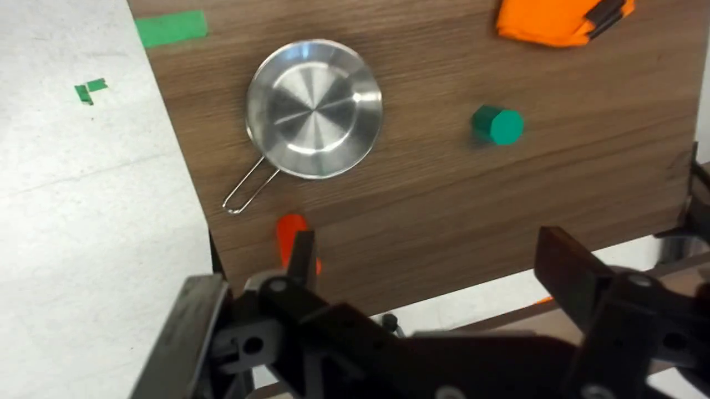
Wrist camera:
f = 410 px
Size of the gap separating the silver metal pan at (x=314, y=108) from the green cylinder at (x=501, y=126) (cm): 10.9 cm
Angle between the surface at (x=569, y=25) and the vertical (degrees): 87 deg
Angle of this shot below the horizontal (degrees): 66 deg
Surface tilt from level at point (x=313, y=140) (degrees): 2 deg
